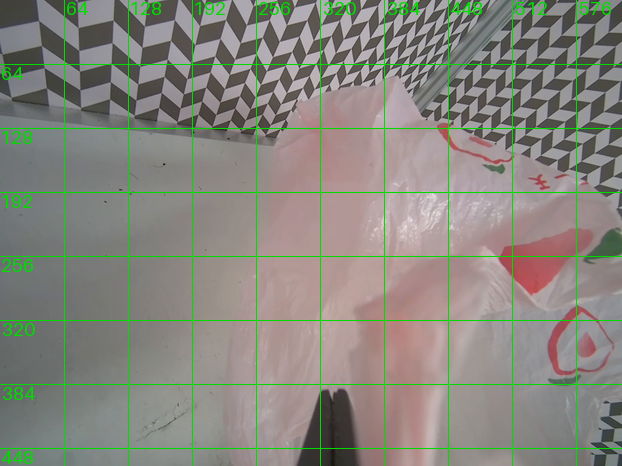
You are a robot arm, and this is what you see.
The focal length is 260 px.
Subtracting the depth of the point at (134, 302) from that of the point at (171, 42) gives 6.1 centimeters.
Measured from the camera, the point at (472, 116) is 56.9 centimeters away.
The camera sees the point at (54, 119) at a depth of 27.1 centimeters.
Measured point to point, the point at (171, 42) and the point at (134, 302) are 24.6 centimeters apart.
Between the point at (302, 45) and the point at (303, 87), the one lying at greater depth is the point at (303, 87).
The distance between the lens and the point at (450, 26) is 48.8 centimeters.
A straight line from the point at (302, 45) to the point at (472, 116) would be 41.5 centimeters long.
